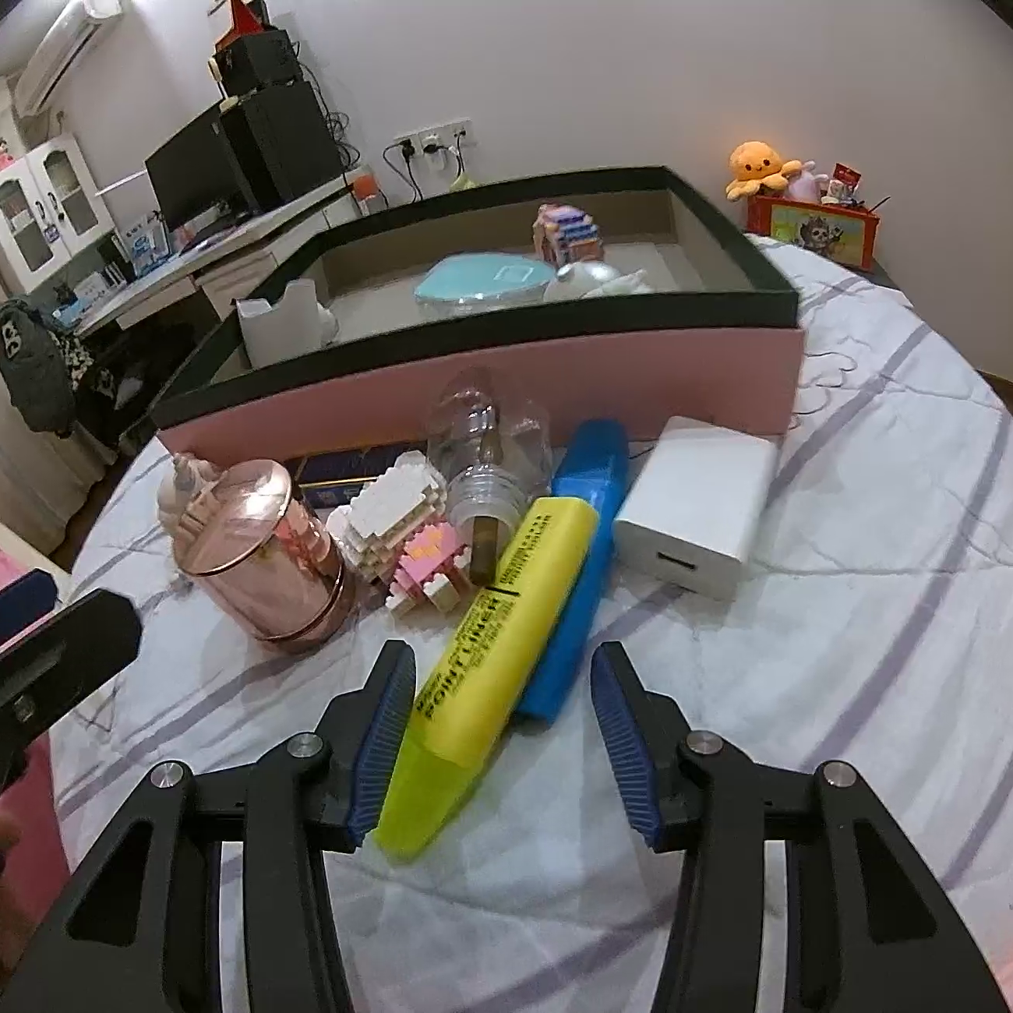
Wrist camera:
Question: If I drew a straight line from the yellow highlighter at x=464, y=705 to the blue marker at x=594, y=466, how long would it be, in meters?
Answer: The distance is about 0.09 m.

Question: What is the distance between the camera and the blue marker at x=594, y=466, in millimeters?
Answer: 152 mm from the camera.

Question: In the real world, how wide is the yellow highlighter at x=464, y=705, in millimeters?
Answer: The yellow highlighter at x=464, y=705: about 21 mm.

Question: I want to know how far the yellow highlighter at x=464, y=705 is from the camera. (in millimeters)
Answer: It's 104 mm away.

